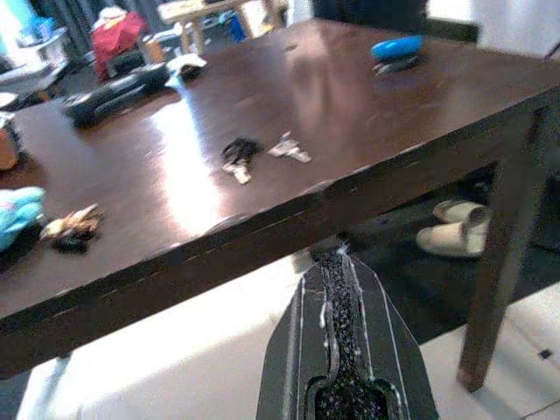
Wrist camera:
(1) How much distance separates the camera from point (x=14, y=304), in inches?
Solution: Around 10.7 in.
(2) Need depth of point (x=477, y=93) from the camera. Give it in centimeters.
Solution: Around 38.6 cm.
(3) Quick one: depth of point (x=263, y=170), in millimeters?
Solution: Around 360 mm.
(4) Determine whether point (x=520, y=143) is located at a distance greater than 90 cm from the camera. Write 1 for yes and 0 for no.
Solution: 0
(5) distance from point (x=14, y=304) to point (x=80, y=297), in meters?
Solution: Around 0.048 m.
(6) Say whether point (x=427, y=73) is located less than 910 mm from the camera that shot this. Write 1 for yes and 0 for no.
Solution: 1
